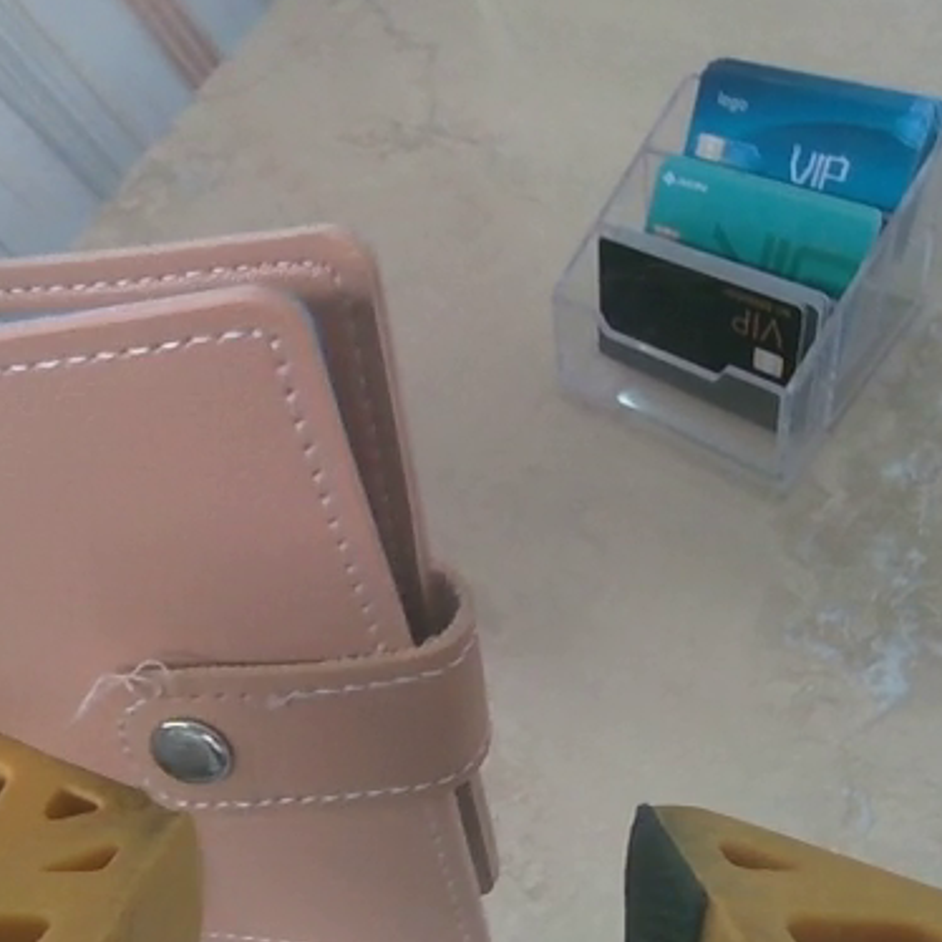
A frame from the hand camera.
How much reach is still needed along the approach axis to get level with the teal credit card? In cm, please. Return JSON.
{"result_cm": 27.2}
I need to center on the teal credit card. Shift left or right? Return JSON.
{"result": "right"}
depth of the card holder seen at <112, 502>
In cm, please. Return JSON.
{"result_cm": 9.9}
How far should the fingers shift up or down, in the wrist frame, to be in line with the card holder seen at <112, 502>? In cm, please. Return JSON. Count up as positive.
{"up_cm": 2.7}
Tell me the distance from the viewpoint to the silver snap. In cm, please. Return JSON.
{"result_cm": 11.7}
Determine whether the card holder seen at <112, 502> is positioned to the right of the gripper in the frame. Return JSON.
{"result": false}
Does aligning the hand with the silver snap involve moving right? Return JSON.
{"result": false}
